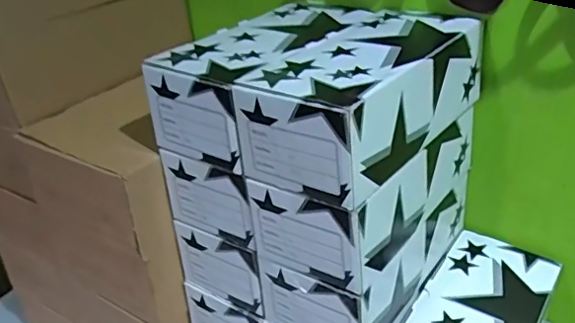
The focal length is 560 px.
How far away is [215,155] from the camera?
0.543 metres

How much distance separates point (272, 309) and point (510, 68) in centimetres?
36.5

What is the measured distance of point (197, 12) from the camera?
853mm

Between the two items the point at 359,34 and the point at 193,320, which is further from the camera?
the point at 193,320

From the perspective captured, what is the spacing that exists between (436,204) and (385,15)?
220 millimetres

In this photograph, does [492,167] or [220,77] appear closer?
[220,77]

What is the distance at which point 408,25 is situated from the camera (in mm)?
586

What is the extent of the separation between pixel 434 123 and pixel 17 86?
1.534 ft

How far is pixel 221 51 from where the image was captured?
0.564 m

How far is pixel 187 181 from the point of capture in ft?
1.947

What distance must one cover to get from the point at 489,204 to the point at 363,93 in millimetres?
345

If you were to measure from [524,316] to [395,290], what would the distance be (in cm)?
14.6

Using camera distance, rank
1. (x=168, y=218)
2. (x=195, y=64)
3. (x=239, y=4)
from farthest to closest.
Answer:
1. (x=239, y=4)
2. (x=168, y=218)
3. (x=195, y=64)

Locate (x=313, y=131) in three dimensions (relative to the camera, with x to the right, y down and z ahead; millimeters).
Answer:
(20, -23, 443)

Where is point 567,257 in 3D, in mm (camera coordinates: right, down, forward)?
(333, 114, 666)

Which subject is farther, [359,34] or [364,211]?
[359,34]

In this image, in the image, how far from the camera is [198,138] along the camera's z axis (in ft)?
1.805

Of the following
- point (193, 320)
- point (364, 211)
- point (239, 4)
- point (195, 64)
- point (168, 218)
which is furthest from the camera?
point (239, 4)

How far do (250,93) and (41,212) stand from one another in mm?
403

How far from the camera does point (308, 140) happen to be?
45.4 centimetres

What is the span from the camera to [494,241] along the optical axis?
0.702 meters

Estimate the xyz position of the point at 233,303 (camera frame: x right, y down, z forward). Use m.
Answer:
(-0.062, 0.163, 0.644)

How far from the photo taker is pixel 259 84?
47.6cm
